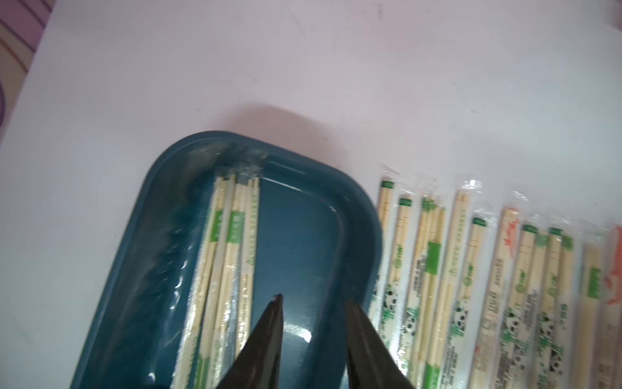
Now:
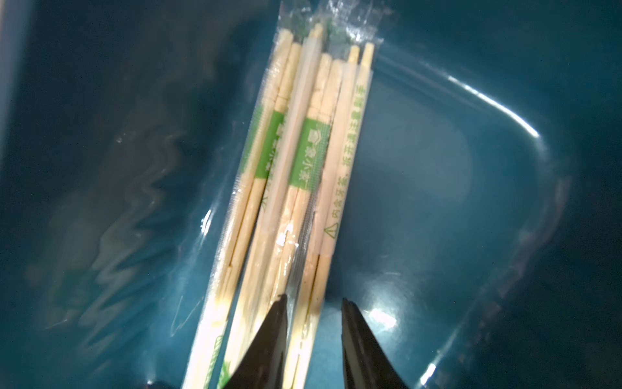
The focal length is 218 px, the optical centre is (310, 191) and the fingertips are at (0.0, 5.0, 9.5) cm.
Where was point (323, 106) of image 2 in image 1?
[239, 205]
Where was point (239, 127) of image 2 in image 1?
[201, 218]
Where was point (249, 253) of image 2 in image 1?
[210, 280]
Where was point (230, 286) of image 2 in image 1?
[202, 301]
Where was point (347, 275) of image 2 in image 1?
[262, 282]
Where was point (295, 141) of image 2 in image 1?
[228, 221]
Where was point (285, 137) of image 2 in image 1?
[223, 220]
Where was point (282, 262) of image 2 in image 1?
[228, 278]
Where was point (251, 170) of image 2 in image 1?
[208, 238]
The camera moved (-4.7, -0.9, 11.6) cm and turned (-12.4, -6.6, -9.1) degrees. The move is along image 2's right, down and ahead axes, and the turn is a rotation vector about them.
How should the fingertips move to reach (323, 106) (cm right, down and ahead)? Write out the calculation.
Match in image 1: (239, 205)
Lens distortion: small
With the camera's turn undone = (239, 205) rotated by (12.4, 6.6, 9.1) degrees = (267, 149)
Parallax in x = 267 - 323 = -56 px
Pixels from centre = 267 - 310 = -43 px
Depth = (focal length × move right - pixels from centre × move ahead) / parallax = (218 × (-4.7) - (-43) × 11.6) / (-56) = (-1024.6 - (-498.8)) / (-56) = -525.8 / (-56) = 9.4 cm
Right of the camera ≈ 0.5 cm
Down from the camera ≈ -3.4 cm
From the fingertips = (right, down, depth) - fingertips = (0.5, -3.4, 9.4) - (0.0, 5.0, 9.5) = (0.5, -8.4, -0.1) cm
Would closing now pinch that exact spot? no
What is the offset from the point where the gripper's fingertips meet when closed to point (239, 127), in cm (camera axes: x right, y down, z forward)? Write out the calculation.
Match in image 1: (201, 218)
Lens distortion: small, but non-square pixels can throw off triangulation
Depth ≈ 9.6 cm
Right of the camera = (x - centre x) × depth / focal length = (239 - 310) × 9.6 / 218 = -3.1 cm
Down from the camera = (y - centre y) × depth / focal length = (127 - 191) × 9.6 / 218 = -2.8 cm
From the fingertips = (right, down, depth) - fingertips = (-3.1, -2.8, 9.6) - (0.0, 5.0, 9.5) = (-3.1, -7.8, 0.1) cm
Would closing now pinch that exact spot? no
